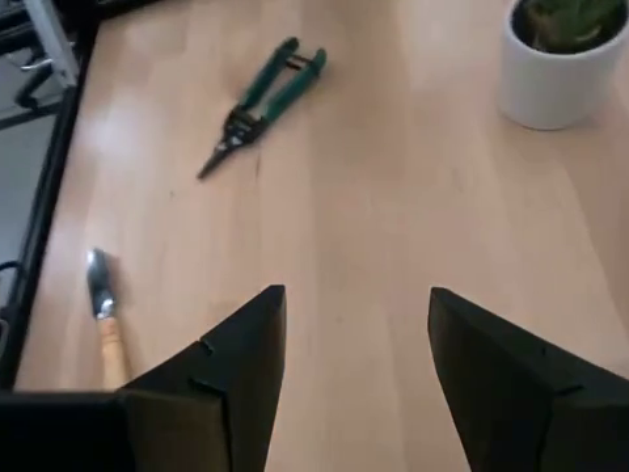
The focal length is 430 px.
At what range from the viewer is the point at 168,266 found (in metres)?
0.367

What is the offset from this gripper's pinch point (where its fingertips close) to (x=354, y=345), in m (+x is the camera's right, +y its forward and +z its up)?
(0.015, 0.183, -0.057)

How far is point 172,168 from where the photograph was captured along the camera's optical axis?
0.412 metres

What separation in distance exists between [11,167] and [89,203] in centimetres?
14.2

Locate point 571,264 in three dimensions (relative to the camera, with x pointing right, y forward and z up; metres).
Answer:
(0.167, 0.270, -0.018)

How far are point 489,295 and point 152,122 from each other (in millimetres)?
369

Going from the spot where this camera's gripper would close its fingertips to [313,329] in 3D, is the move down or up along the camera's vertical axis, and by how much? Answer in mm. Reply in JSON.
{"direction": "down", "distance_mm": 49}

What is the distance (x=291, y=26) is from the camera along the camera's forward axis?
1.448ft

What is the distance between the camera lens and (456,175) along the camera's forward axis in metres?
0.319

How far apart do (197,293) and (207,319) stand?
2.6 cm

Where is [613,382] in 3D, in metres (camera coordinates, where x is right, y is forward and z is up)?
(0.044, 0.061, -0.022)

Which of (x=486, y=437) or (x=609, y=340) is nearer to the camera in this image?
(x=486, y=437)

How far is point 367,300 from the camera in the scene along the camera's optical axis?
0.991 feet

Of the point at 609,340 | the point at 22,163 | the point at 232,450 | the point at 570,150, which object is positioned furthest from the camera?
the point at 22,163

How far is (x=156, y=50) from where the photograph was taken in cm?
49.6

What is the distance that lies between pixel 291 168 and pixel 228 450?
1.048 ft

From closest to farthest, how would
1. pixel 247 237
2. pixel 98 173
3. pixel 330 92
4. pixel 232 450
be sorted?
pixel 232 450 → pixel 247 237 → pixel 330 92 → pixel 98 173

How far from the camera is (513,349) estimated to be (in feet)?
0.234

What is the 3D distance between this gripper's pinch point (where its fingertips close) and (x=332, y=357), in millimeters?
196

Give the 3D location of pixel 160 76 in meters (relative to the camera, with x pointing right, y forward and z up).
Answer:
(-0.172, 0.474, 0.178)

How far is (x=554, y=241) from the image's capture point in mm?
279

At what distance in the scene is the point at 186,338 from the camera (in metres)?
0.334

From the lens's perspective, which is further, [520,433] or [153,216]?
[153,216]

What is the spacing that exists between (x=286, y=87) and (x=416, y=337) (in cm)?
25.1

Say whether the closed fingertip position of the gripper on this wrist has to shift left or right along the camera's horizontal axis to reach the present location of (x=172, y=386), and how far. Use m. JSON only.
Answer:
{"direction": "left", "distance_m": 0.032}

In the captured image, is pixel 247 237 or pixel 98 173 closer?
pixel 247 237

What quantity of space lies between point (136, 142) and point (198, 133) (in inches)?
2.91
